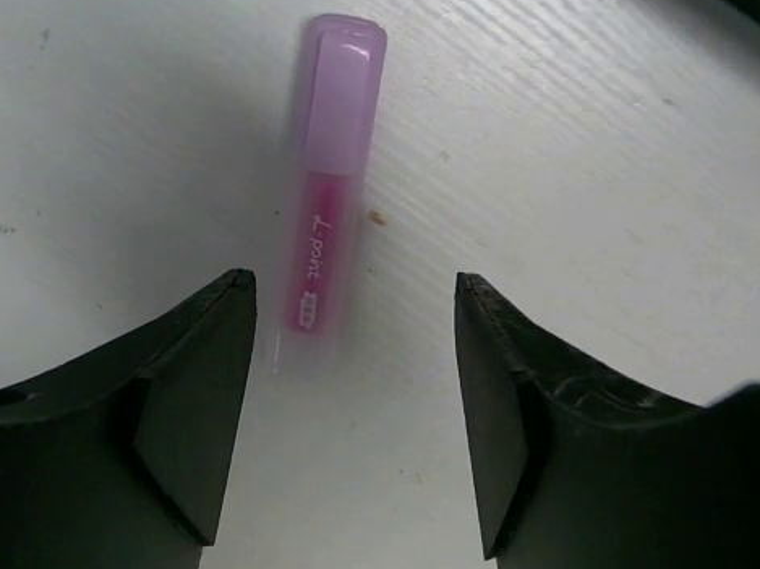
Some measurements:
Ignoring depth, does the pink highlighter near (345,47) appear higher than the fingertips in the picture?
Yes.

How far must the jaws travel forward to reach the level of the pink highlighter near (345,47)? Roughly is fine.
About 7cm, forward only.

